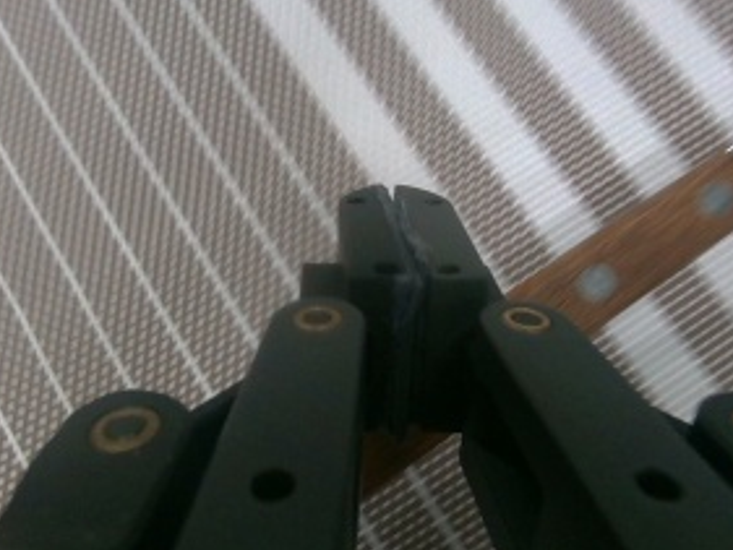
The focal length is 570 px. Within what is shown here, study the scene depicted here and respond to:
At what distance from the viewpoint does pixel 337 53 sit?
12.3 centimetres

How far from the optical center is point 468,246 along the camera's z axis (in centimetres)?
9.0

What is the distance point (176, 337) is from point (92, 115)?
0.169 ft

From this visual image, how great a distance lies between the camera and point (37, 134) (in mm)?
119

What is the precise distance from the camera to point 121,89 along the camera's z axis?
121 millimetres

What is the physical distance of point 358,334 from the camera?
0.247ft

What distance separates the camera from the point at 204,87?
0.12 m

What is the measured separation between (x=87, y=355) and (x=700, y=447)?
104mm

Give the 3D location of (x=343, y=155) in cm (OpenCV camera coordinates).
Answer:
(-0.5, -2.5, 11.9)

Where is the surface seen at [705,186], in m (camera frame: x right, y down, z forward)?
(0.063, -0.016, 0.107)

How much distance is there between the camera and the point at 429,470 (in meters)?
0.11

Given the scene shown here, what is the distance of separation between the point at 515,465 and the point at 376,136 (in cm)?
7.3

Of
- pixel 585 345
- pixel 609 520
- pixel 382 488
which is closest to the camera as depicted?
pixel 609 520

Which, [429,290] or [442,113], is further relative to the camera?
[442,113]

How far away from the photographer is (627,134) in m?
0.12

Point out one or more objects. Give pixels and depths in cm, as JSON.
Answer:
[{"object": "striped mat", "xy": [61, 173], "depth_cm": 11.7}, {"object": "fork", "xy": [648, 243], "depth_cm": 10.0}]

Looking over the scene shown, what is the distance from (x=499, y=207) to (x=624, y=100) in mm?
36

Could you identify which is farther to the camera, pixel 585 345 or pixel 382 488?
pixel 382 488
